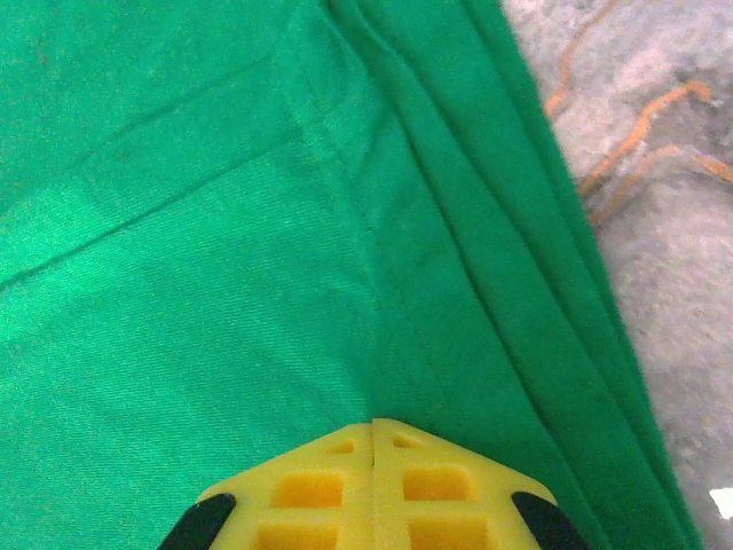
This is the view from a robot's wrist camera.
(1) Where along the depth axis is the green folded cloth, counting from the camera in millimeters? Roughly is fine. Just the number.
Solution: 104
